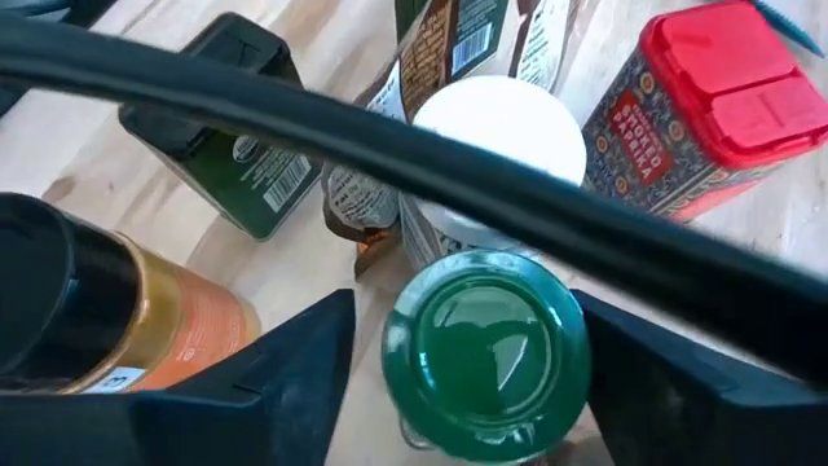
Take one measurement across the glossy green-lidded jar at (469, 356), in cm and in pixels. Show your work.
Real span: about 4.3 cm
Edge pixels: (382, 356), (590, 356)
Span in the image = 590 - 382 = 208 px
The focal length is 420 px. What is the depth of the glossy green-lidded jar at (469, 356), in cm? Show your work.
Distance from the camera = focal length * real span / span in the image = 420 * 4.3 / 208 = 8.7 cm
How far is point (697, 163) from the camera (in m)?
0.148
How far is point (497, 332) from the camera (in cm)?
8.7
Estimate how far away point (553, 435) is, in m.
0.082
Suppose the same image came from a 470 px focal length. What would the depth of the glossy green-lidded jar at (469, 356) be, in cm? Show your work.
Distance from the camera = focal length * real span / span in the image = 470 * 4.3 / 208 = 9.7 cm
